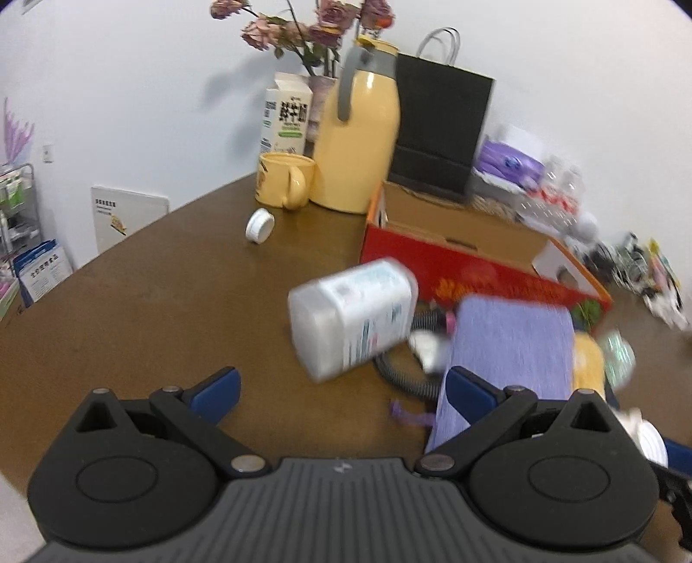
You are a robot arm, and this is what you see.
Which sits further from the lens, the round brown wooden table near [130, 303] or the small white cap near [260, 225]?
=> small white cap
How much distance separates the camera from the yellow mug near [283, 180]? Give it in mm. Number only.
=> 486
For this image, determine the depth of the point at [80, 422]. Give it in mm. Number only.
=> 62
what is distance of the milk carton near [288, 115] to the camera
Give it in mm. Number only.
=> 556
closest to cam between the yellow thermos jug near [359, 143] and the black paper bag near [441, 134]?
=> yellow thermos jug
